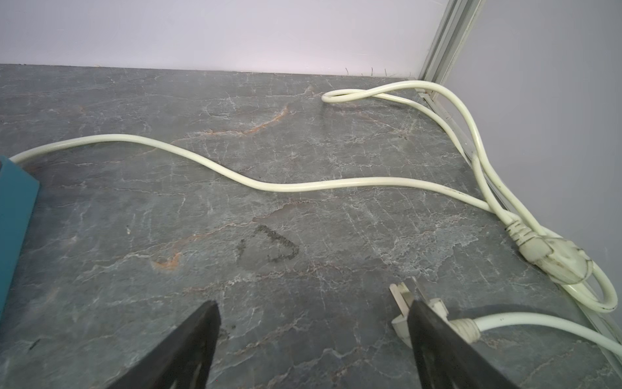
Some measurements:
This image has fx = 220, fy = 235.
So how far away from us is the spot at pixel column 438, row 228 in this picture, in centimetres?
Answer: 20.6 centimetres
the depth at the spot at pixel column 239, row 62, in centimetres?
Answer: 36.9 centimetres
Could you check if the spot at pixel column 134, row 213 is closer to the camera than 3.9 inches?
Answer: no
